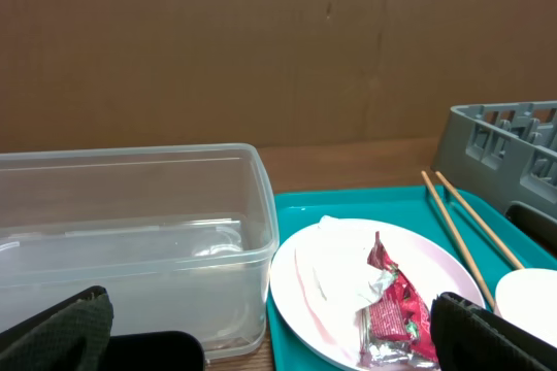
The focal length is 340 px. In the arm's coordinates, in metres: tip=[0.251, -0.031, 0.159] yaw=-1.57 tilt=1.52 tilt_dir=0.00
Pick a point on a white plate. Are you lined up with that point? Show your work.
White plate: at (435, 273)
Going straight down, the gripper lands: below the picture
Error right in the picture ≈ 0.165 m
Error up in the picture ≈ 0.180 m
Picture right, in the arm's axes = (cos(yaw), sin(yaw)) = (cos(-1.57), sin(-1.57)) = (0.001, -1.000)
Picture up, in the arm's axes = (-sin(yaw), cos(yaw)) = (1.000, 0.001)
Move = error right · picture right + error up · picture up = 0.165 · (0.001, -1.000) + 0.180 · (1.000, 0.001) = (0.180, -0.165) m
Target = tip + move = (0.251, -0.031) + (0.180, -0.165) = (0.431, -0.196) m
Length of the move = √(0.180² + (-0.165)²) = 0.244 m
Lined up (within 0.02 m)? 0.244 ≥ 0.02, so no
